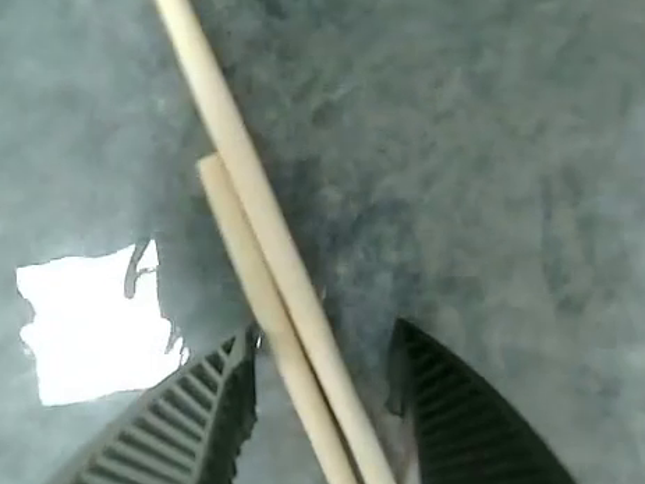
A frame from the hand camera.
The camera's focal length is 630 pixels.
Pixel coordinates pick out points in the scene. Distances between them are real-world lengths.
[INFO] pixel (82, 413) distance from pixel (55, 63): 6.8 centimetres
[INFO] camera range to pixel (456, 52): 10.4 centimetres
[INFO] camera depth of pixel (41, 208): 10.9 centimetres
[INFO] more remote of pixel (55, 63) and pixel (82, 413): pixel (82, 413)
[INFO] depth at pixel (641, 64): 10.7 centimetres
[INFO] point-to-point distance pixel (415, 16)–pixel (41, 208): 7.1 centimetres
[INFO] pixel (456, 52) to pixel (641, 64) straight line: 3.1 centimetres
